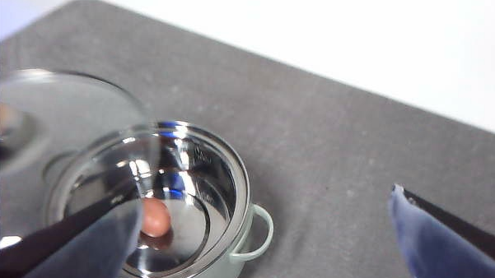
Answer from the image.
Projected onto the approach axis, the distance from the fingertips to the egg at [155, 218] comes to 11.0 in.
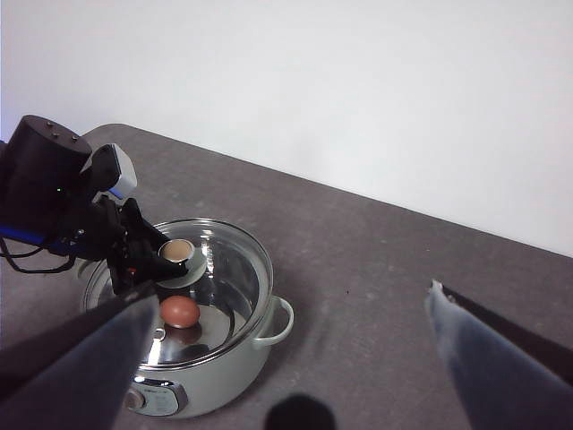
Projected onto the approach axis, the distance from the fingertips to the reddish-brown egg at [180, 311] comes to 13.5 in.
